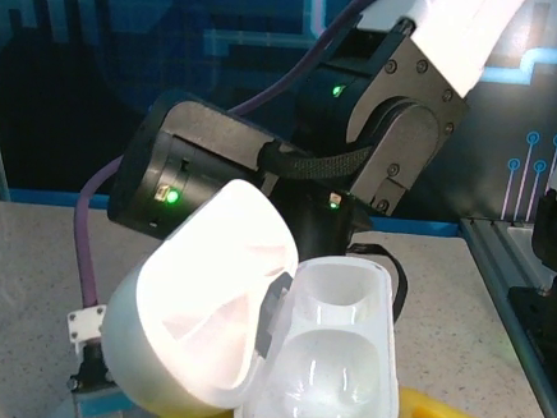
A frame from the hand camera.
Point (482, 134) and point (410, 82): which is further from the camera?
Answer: point (482, 134)
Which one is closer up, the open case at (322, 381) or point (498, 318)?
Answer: the open case at (322, 381)
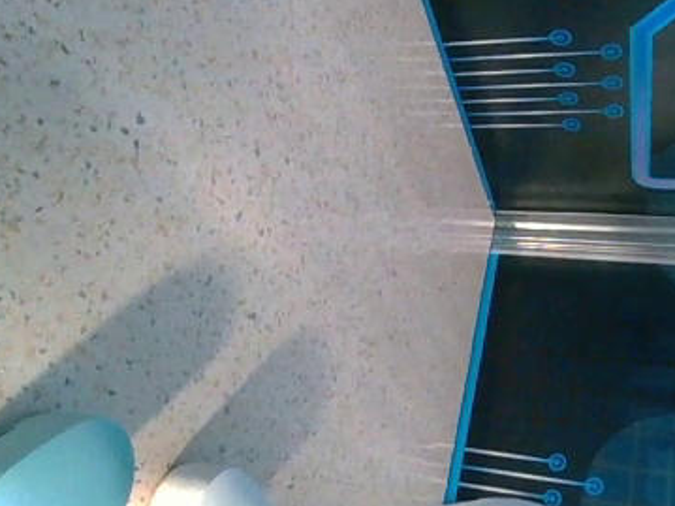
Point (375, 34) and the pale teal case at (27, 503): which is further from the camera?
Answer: point (375, 34)
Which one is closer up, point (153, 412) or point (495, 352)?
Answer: point (153, 412)
